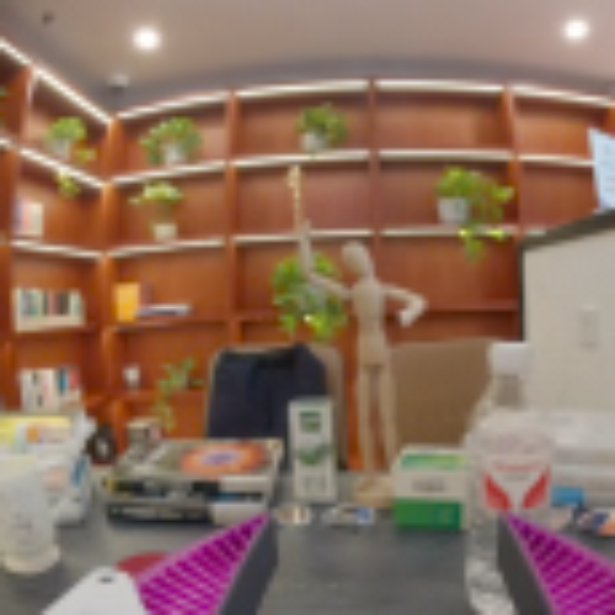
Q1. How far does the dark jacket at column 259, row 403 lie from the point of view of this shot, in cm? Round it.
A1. 116 centimeters

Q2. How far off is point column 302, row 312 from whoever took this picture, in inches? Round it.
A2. 93 inches

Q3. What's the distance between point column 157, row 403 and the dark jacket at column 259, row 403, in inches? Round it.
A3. 64 inches

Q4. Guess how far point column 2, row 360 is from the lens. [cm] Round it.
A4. 168 centimeters

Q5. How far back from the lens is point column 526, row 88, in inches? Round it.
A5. 90 inches

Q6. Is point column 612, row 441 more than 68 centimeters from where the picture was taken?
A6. no

